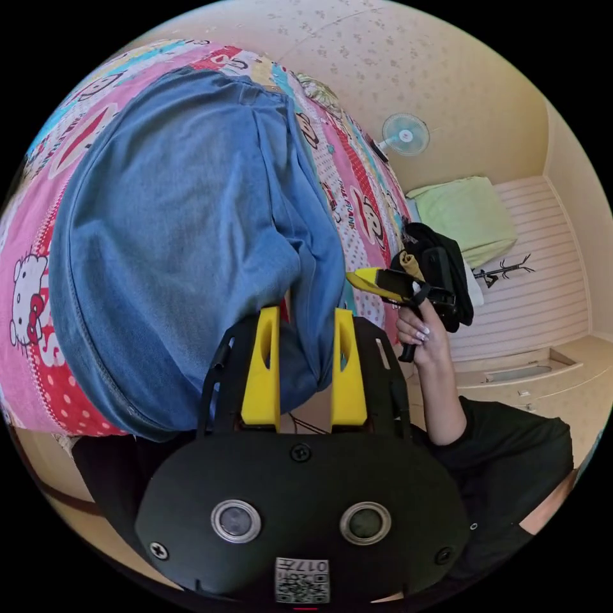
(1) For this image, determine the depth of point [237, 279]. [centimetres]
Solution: 15.1 cm.
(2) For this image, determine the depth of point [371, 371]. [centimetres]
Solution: 8.0 cm.
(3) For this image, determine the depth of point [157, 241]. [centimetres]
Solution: 10.8 cm.
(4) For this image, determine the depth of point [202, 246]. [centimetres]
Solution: 13.7 cm.
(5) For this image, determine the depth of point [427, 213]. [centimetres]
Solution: 152.6 cm.
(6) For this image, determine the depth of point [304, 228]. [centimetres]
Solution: 20.4 cm.
